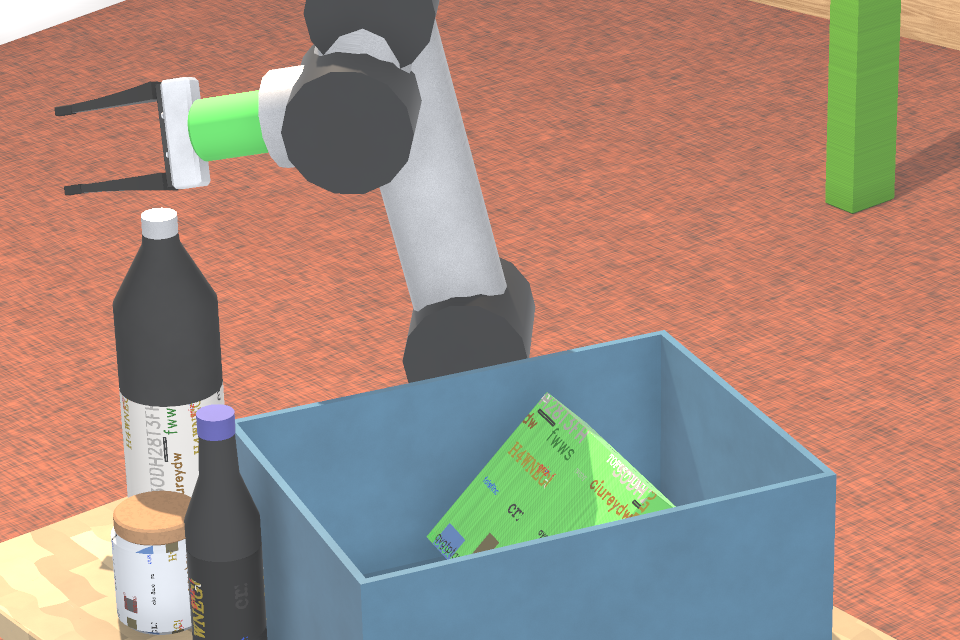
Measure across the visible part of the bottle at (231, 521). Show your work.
True span ≈ 5.9 cm
Endpoints: (184, 525), (259, 520)
Apparent span = √((259 − 184)² + (525 − 520)²) = 75 px
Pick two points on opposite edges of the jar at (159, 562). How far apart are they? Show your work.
True span ≈ 6.2 cm
Endpoints: (113, 563), (186, 562)
Apparent span = √((186 − 113)² + (563 − 562)²) = 73 px
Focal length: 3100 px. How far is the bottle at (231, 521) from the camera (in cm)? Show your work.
Depth = focal length × true span / apparent span = 3100 × 5.9 / 75 = 243.9 cm
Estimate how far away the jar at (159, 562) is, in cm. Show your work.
Depth = focal length × true span / apparent span = 3100 × 6.2 / 73 = 263.3 cm
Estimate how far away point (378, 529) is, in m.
2.626
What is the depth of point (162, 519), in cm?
253.3
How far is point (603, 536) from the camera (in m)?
2.356
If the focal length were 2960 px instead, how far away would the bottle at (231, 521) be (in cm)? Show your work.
Depth = focal length × true span / apparent span = 2960 × 5.9 / 75 = 232.9 cm
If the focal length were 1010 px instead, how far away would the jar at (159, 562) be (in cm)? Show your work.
Depth = focal length × true span / apparent span = 1010 × 6.2 / 73 = 85.8 cm
